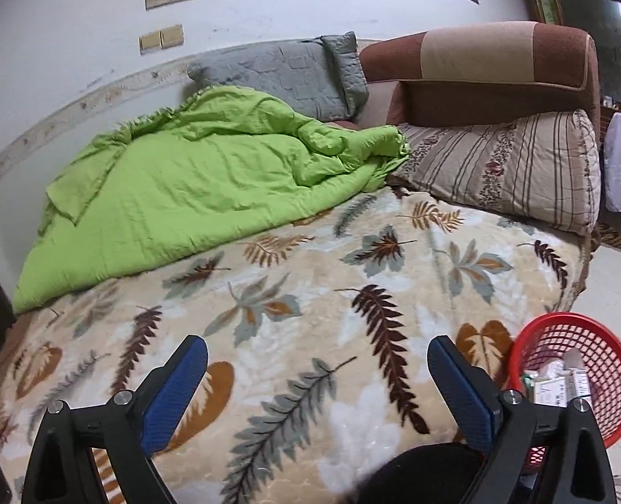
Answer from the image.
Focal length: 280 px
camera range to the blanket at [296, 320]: 37.8 centimetres.
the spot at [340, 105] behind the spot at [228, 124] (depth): 19.7 centimetres.
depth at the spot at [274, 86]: 84.9 centimetres.
